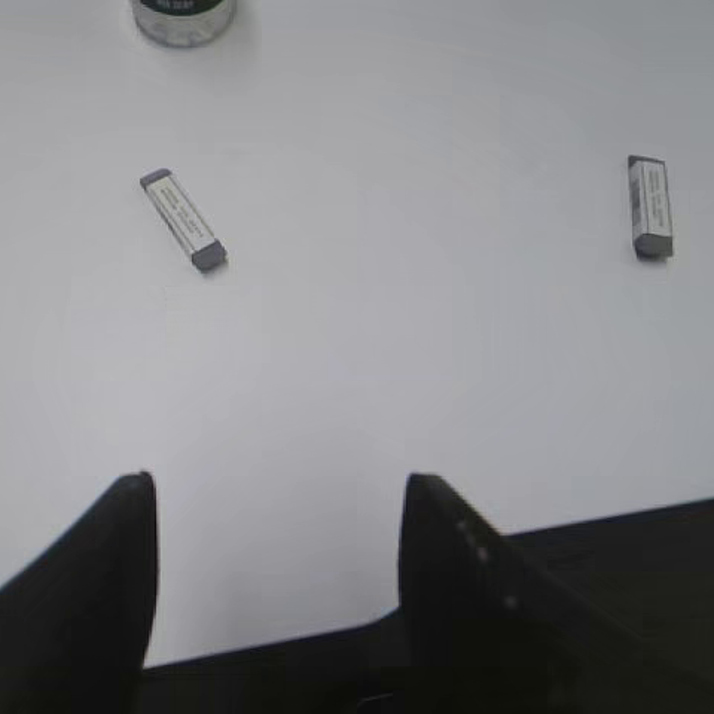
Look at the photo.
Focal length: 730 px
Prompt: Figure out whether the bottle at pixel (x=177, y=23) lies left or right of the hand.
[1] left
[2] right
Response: 1

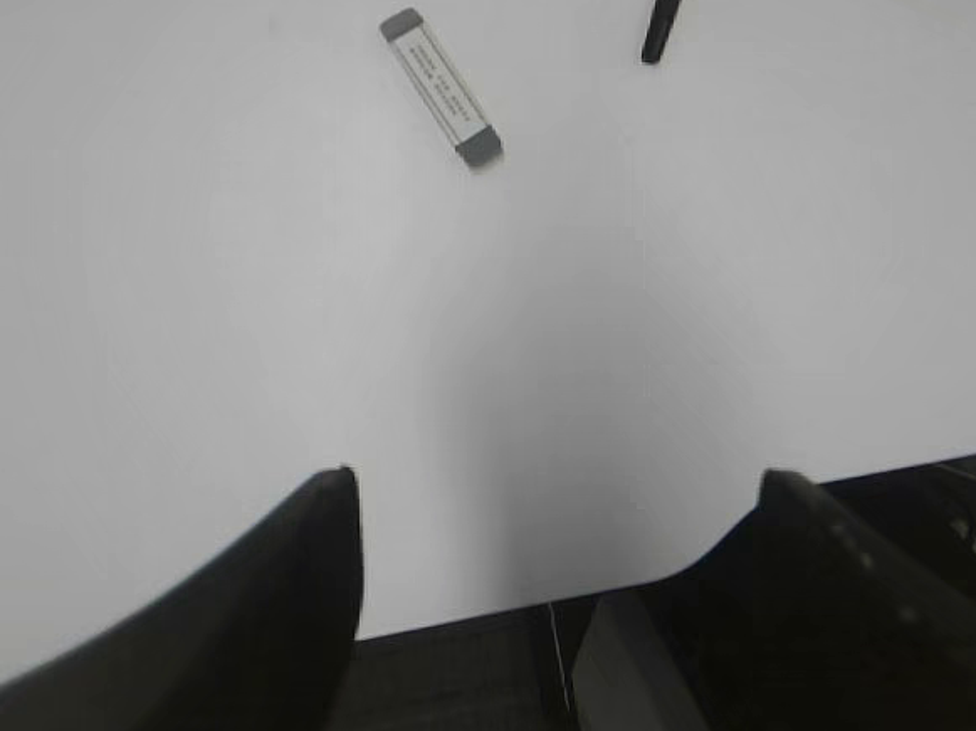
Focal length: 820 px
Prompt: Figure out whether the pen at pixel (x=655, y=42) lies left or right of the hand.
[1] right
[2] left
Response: 1

